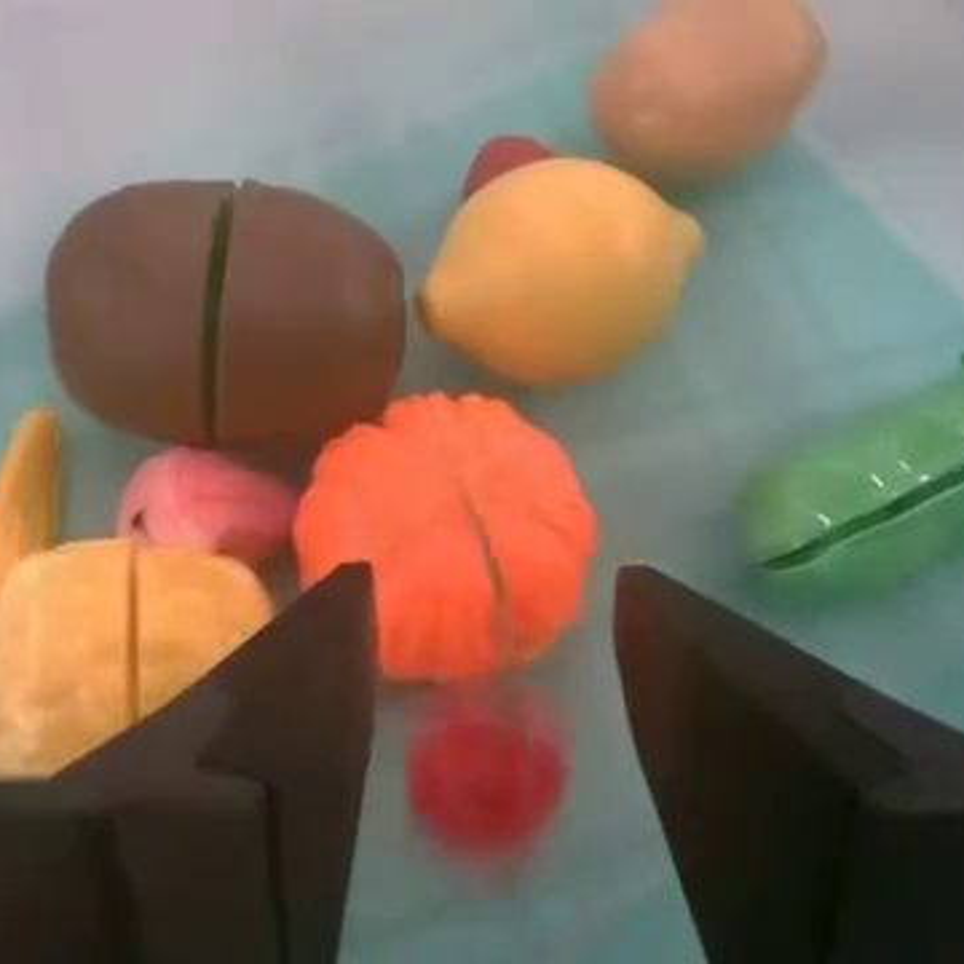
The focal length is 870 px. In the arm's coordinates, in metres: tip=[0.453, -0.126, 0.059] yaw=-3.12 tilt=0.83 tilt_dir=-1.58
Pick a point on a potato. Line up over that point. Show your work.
Potato: pixel (705, 78)
Spot straight below the gripper: (459, 686)
Error right in the image ≈ 0.054 m
Error up in the image ≈ 0.124 m
Image right, in the arm's axes = (cos(yaw), sin(yaw)) = (cos(-3.12), sin(-3.12)) = (-1.000, -0.022)
Image up, in the arm's axes = (-sin(yaw), cos(yaw)) = (0.022, -1.000)
Move = error right × image right + error up × image up = 0.054 × (-1.000, -0.022) + 0.124 × (0.022, -1.000) = (-0.051, -0.125) m
Target = tip + move = (0.453, -0.126) + (-0.051, -0.125) = (0.402, -0.251) m
Length of the move = √((-0.051)² + (-0.125)²) = 0.135 m
Lined up before the move (within 0.02 m)? 0.135 ≥ 0.02, so no
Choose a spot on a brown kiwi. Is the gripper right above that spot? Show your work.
Brown kiwi: pixel (223, 309)
Spot straight below the gripper: (459, 686)
Error right in the image ≈ -0.041 m
Error up in the image ≈ 0.056 m
Image right, in the arm's axes = (cos(yaw), sin(yaw)) = (cos(-3.12), sin(-3.12)) = (-1.000, -0.022)
Image up, in the arm's axes = (-sin(yaw), cos(yaw)) = (0.022, -1.000)
Move = error right × image right + error up × image up = -0.041 × (-1.000, -0.022) + 0.056 × (0.022, -1.000) = (0.042, -0.055) m
Target = tip + move = (0.453, -0.126) + (0.042, -0.055) = (0.495, -0.181) m
Length of the move = √(0.042² + (-0.055)²) = 0.069 m
Lined up (within 0.02 m)? 0.069 ≥ 0.02, so no
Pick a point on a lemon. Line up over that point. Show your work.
Lemon: pixel (563, 266)
Spot straight below the gripper: (459, 686)
Error right in the image ≈ 0.020 m
Error up in the image ≈ 0.074 m
Image right, in the arm's axes = (cos(yaw), sin(yaw)) = (cos(-3.12), sin(-3.12)) = (-1.000, -0.022)
Image up, in the arm's axes = (-sin(yaw), cos(yaw)) = (0.022, -1.000)
Move = error right × image right + error up × image up = 0.020 × (-1.000, -0.022) + 0.074 × (0.022, -1.000) = (-0.018, -0.074) m
Target = tip + move = (0.453, -0.126) + (-0.018, -0.074) = (0.435, -0.200) m
Length of the move = √((-0.018)² + (-0.074)²) = 0.076 m
Lined up before the move (within 0.02 m)? 0.076 ≥ 0.02, so no
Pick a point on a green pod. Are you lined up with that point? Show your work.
Green pod: pixel (941, 467)
Spot straight below the gripper: (459, 686)
Error right in the image ≈ 0.087 m
Error up in the image ≈ 0.037 m
Image right, in the arm's axes = (cos(yaw), sin(yaw)) = (cos(-3.12), sin(-3.12)) = (-1.000, -0.022)
Image up, in the arm's axes = (-sin(yaw), cos(yaw)) = (0.022, -1.000)
Move = error right × image right + error up × image up = 0.087 × (-1.000, -0.022) + 0.037 × (0.022, -1.000) = (-0.086, -0.039) m
Target = tip + move = (0.453, -0.126) + (-0.086, -0.039) = (0.367, -0.165) m
Length of the move = √((-0.086)² + (-0.039)²) = 0.094 m
Lined up (within 0.02 m)? 0.094 ≥ 0.02, so no
